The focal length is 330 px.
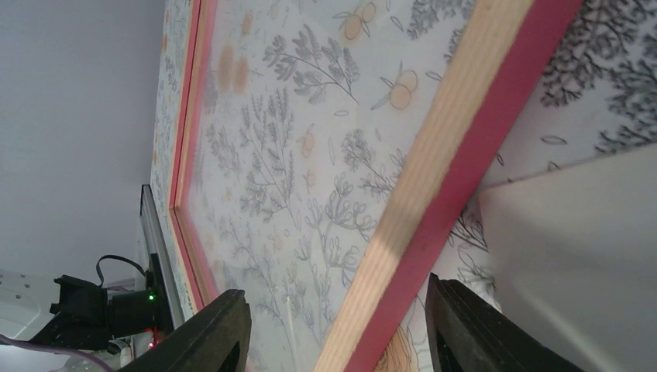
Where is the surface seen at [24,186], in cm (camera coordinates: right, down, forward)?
(-56.8, -0.5, 61.2)

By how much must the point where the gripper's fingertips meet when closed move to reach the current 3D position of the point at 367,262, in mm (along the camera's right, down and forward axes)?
(11, -9, 19)

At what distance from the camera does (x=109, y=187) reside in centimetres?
69.1

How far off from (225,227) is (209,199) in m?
0.052

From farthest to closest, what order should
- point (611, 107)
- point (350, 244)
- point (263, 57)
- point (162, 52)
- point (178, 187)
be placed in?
1. point (162, 52)
2. point (178, 187)
3. point (263, 57)
4. point (350, 244)
5. point (611, 107)

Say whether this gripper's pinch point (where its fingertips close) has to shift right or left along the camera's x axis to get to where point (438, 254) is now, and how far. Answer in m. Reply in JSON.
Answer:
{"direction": "right", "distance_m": 0.035}

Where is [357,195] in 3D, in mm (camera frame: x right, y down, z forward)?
(12, 3, 148)

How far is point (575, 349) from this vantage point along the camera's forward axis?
3.21 inches

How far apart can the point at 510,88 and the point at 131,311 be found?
56.0cm

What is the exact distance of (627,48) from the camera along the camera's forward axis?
74 mm

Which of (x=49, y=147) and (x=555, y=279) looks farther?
(x=49, y=147)

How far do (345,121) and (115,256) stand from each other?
0.793 meters

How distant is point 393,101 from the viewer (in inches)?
5.15

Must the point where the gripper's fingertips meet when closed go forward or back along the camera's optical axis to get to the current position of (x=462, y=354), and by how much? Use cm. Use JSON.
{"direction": "back", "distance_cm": 2.5}

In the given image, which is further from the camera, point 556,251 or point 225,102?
point 225,102

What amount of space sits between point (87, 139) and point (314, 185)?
0.644 meters

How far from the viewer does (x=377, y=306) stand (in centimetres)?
11.2

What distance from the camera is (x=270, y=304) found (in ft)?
0.718

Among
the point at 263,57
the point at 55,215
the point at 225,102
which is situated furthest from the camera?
the point at 55,215

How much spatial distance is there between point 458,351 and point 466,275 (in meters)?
0.037

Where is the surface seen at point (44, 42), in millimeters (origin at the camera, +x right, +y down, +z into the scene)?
(-454, -233, 524)

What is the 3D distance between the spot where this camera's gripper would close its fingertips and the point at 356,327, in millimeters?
31

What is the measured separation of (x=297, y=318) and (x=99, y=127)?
0.631m

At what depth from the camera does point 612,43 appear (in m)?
0.076

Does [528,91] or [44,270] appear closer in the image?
[528,91]

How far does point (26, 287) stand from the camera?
1.330 ft

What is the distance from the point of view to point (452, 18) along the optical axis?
0.109 meters
